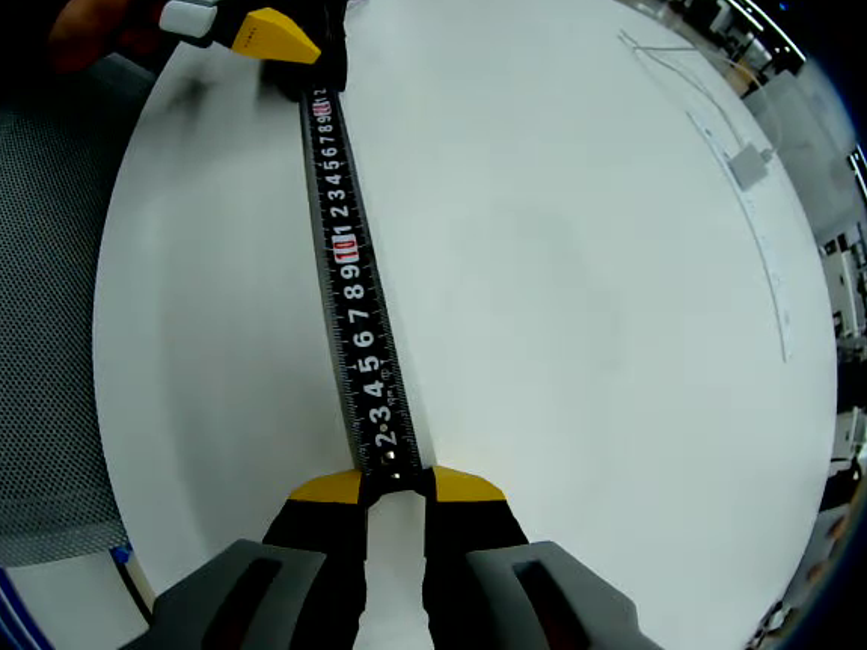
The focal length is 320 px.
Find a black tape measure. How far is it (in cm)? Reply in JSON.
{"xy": [358, 321], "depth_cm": 12.0}
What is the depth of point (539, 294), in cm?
14.3
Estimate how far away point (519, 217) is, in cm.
15.1
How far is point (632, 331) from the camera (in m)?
0.14
